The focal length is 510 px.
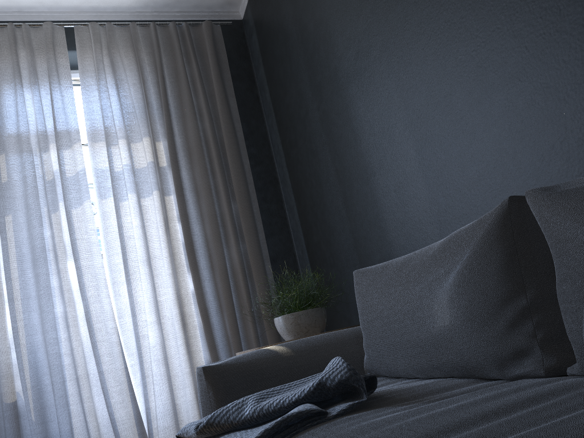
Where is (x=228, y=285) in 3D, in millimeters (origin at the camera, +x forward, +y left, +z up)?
(2925, 365, -338)

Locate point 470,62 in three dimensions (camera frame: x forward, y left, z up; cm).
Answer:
(157, -55, 51)

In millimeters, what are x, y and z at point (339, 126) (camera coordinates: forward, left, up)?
(2480, -234, 491)

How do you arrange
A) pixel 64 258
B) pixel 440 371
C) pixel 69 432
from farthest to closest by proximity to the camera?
1. pixel 64 258
2. pixel 69 432
3. pixel 440 371

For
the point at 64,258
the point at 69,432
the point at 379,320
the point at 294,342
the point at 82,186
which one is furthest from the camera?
the point at 82,186

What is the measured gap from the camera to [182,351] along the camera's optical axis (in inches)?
110

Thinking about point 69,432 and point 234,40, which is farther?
point 234,40

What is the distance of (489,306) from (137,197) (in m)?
2.29

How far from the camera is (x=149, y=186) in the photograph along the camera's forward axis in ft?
9.75

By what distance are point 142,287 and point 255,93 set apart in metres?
1.60

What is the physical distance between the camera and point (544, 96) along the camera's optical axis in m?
1.33

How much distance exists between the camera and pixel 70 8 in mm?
3314

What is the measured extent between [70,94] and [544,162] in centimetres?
269

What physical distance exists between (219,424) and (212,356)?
150 cm

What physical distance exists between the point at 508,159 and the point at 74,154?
7.81 feet

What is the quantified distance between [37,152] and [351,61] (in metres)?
1.83

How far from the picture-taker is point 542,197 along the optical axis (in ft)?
3.18

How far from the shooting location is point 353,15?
2.20 metres

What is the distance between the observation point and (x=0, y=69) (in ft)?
9.66

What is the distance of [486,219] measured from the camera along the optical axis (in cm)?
114

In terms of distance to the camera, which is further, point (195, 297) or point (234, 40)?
point (234, 40)

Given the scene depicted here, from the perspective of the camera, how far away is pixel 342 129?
2.45m

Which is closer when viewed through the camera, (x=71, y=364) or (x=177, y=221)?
(x=71, y=364)
